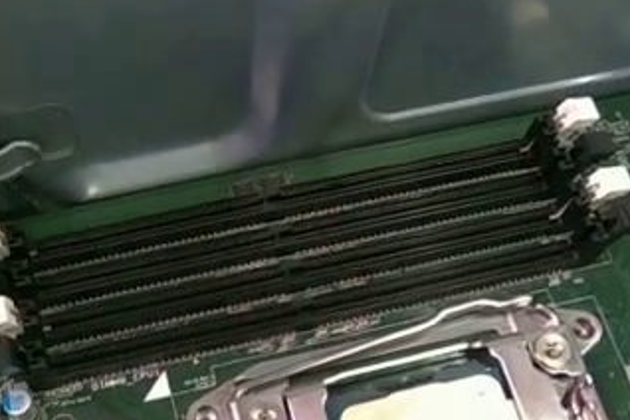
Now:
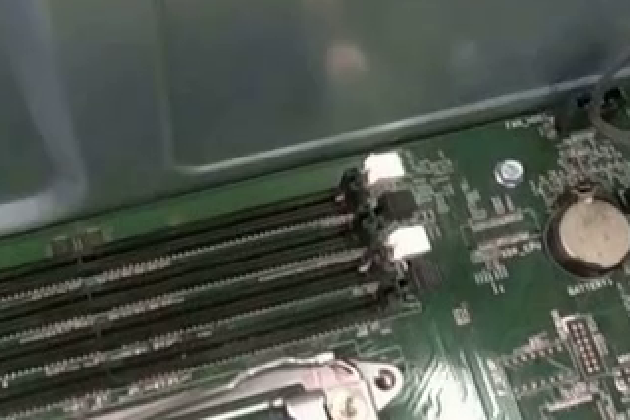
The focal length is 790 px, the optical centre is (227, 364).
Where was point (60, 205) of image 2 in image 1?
[244, 149]
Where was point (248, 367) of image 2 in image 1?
[442, 309]
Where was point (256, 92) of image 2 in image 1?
[466, 20]
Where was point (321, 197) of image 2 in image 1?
[506, 147]
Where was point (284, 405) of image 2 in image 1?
[483, 346]
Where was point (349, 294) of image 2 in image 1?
[539, 242]
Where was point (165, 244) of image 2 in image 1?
[352, 188]
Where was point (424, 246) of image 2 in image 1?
[629, 185]
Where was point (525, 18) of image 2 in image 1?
out of view
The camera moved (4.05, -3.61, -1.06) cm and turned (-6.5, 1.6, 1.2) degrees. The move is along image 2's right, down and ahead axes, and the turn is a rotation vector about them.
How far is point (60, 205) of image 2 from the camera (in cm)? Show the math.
Match in image 1: (244, 149)
Lens distortion: small
Without the rotation = (244, 149) rotated by (6.5, -1.6, -1.2) degrees = (217, 49)
Shift in x = 217 - 60 = 157 px
Pixels from centre = 217 - 227 = -10 px
Depth = (focal length * move right - pixels from centre * move ahead) / shift = (790 * 4.05 - (-10) * (-1.06)) / 157 = (3199.5 - 10.6) / 157 = 3188.9 / 157 = 20.3 cm
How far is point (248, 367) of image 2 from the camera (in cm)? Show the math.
Match in image 1: (442, 309)
Lens distortion: small
Without the rotation = (442, 309) rotated by (6.5, -1.6, -1.2) degrees = (419, 214)
Shift in x = 419 - 248 = 171 px
Pixels from centre = 419 - 227 = 192 px
Depth = (focal length * move right - pixels from centre * move ahead) / shift = (790 * 4.05 - 192 * (-1.06)) / 171 = (3199.5 - (-203.52)) / 171 = 3403.02 / 171 = 19.9 cm
